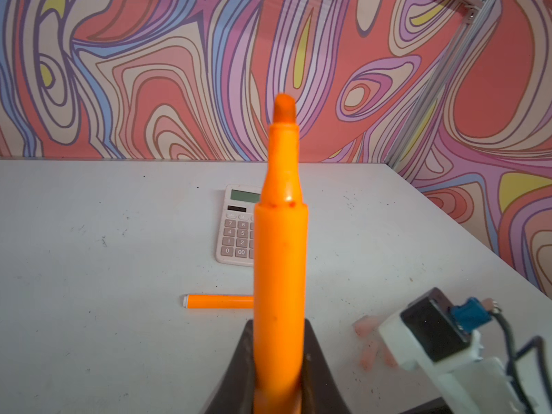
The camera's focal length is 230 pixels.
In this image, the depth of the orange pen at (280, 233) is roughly 6.4 cm.
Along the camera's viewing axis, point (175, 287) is 31.0 cm out.
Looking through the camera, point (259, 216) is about 6.5 cm away.
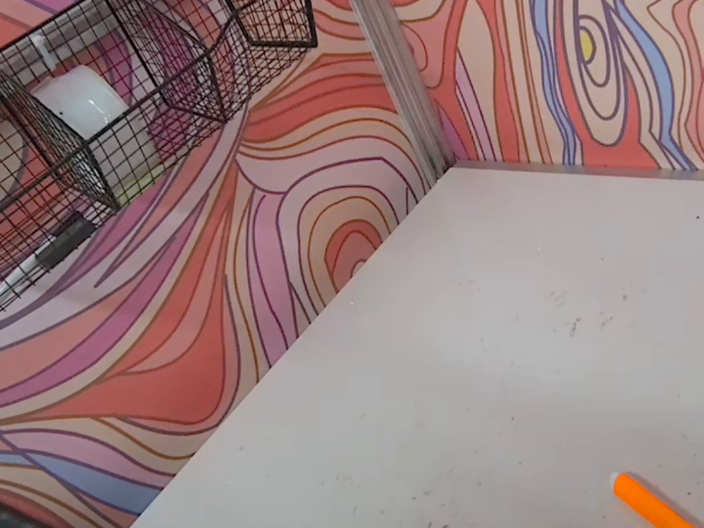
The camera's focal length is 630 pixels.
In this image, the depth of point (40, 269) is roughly 50.7 cm.
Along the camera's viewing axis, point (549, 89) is 71.9 cm out.
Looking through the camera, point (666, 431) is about 43.3 cm away.
